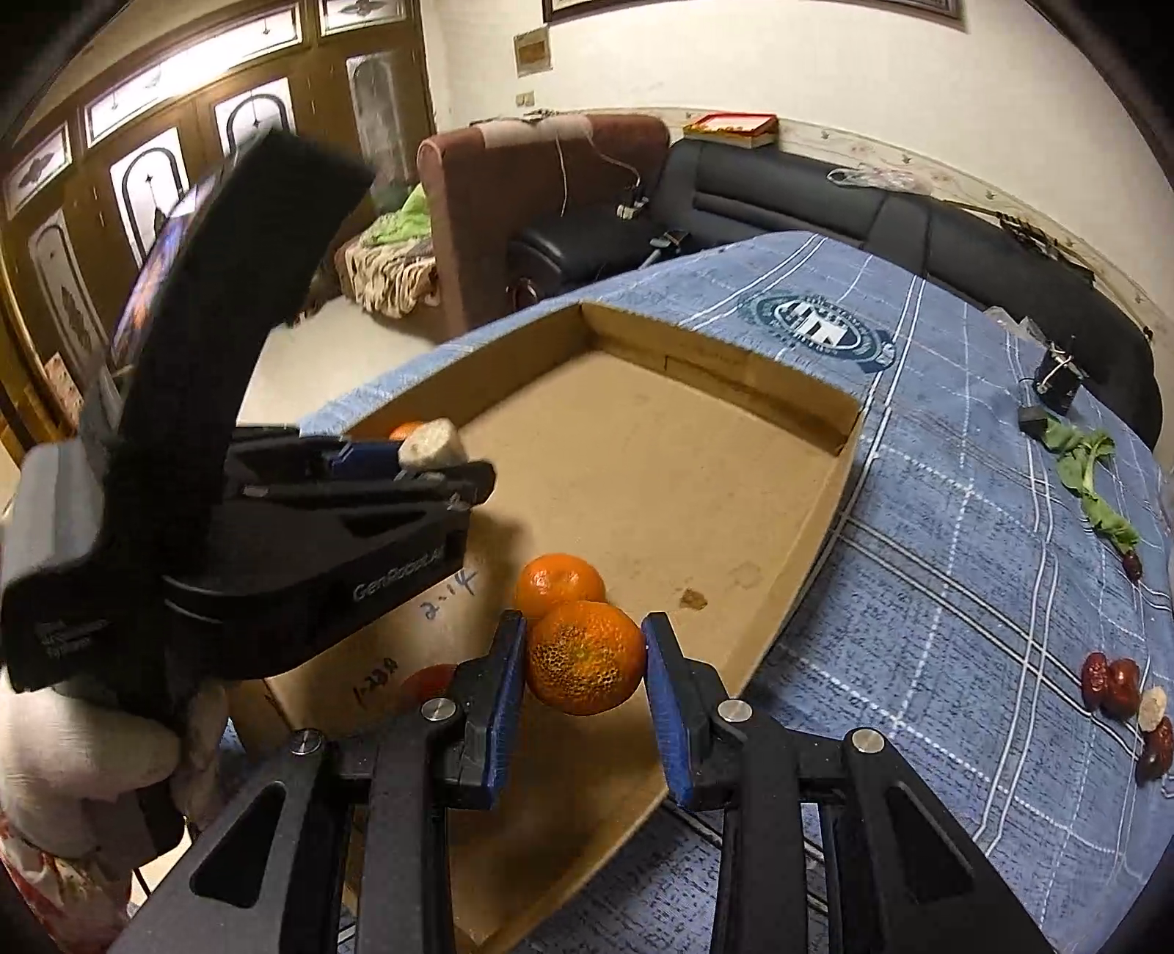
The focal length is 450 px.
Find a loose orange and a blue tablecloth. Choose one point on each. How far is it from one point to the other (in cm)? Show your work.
Loose orange: pixel (559, 584), depth ≈ 15.2 cm
Blue tablecloth: pixel (954, 588), depth ≈ 17.2 cm
Difference across the image ≈ 20.2 cm
Depth difference = 17.2 − 15.2 = 2.0 cm
Total distance = √(difference across the image² + depth difference²) = √(20.2² + 2.0²) = 20.3 cm
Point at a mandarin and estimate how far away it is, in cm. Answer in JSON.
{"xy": [586, 654], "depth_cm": 10.6}
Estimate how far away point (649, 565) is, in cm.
18.9
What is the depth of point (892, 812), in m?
0.048
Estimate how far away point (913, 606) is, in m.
0.170
